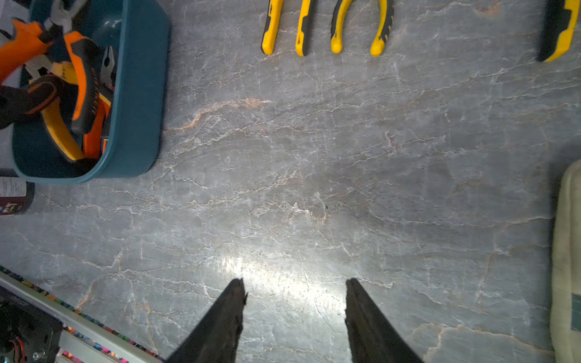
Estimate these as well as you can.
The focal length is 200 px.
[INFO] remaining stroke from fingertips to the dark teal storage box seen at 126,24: 19.0 cm
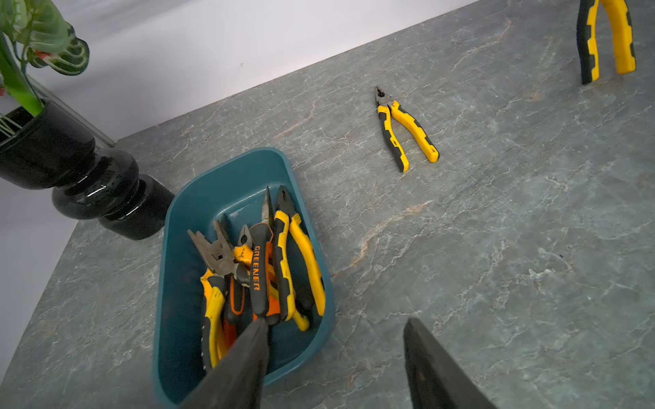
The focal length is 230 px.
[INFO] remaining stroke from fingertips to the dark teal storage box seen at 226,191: 24.3 cm
